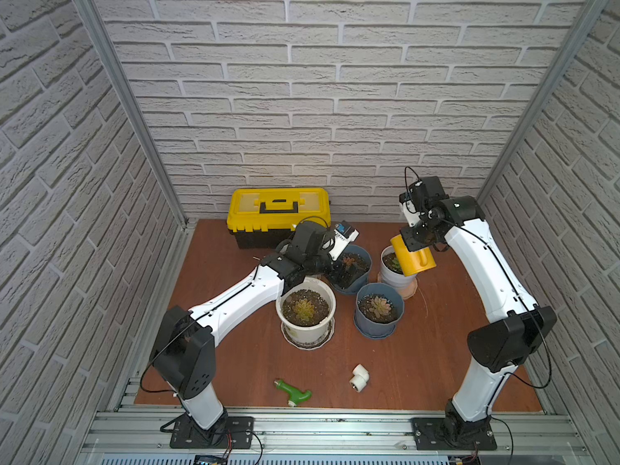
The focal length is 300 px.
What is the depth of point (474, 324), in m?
0.953
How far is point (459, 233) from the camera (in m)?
0.537
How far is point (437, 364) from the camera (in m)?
0.874
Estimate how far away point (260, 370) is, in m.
0.853
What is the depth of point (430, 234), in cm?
63.3
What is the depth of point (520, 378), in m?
0.506
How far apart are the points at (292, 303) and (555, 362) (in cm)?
74.6
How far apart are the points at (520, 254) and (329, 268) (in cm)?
66.7
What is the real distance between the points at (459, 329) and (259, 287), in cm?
70.7
